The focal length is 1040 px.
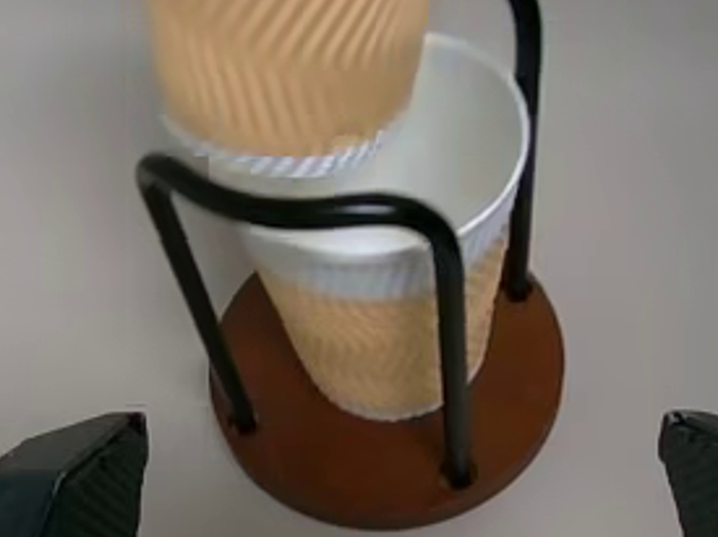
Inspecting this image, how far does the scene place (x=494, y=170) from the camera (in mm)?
229

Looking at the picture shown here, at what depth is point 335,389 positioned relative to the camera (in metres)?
0.276

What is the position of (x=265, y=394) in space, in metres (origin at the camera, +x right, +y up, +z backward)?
(-0.027, -0.037, -0.293)

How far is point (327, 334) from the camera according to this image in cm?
24.8

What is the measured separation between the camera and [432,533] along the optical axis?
272mm

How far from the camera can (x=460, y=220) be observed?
228 mm

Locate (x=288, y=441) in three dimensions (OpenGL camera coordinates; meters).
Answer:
(-0.020, -0.048, -0.283)

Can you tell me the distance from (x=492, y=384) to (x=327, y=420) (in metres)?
0.047

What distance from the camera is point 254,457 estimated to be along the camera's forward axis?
28.2 centimetres

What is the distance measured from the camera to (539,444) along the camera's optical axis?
28.3 cm

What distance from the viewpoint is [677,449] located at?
105 mm

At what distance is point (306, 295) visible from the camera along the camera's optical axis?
9.29 inches

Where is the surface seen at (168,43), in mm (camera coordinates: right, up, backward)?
(-34, 40, -186)
